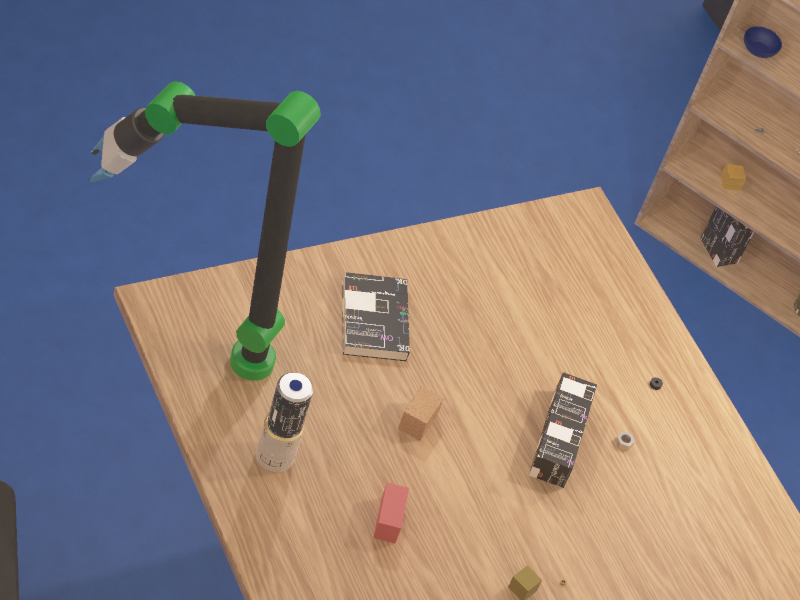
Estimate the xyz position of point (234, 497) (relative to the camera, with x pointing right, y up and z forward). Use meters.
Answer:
(-0.305, -0.363, 3.829)

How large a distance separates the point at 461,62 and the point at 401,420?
2.158 metres

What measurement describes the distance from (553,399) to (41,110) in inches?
79.01

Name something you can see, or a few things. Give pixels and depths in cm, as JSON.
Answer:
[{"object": "nut", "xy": [627, 438], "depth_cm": 409.4}, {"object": "box", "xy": [420, 413], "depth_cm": 396.4}]

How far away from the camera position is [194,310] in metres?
4.081

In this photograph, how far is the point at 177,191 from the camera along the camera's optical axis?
541.0cm

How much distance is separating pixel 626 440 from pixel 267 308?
777 millimetres

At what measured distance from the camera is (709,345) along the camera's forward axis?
5.456m

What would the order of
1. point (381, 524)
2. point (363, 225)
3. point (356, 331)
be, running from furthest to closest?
point (363, 225) > point (356, 331) > point (381, 524)

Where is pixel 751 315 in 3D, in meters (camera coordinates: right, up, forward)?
(0.938, -0.041, 5.553)

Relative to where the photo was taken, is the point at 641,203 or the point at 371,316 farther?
the point at 641,203

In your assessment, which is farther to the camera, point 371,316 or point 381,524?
point 371,316

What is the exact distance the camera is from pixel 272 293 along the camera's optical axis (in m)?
3.831

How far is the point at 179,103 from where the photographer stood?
3657mm

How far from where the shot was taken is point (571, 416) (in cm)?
402.4

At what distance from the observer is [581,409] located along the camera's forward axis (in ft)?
13.253

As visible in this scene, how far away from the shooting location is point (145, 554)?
4.714 meters

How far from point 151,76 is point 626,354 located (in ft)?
6.385
